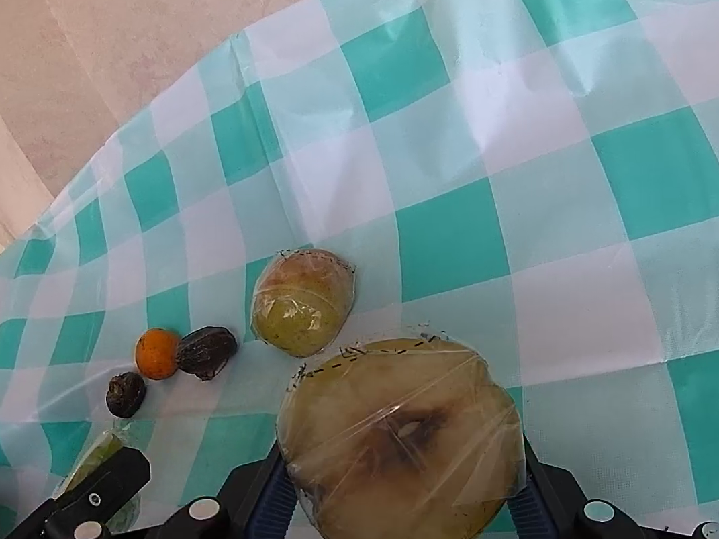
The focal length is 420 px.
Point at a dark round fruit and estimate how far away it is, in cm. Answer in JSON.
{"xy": [202, 353], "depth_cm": 23.1}
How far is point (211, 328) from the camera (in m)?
0.24
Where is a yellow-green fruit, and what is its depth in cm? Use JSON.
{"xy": [303, 296], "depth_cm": 20.9}
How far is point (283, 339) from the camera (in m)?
0.21
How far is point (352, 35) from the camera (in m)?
0.20
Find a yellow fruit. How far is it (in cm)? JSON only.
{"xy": [154, 353], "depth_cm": 25.5}
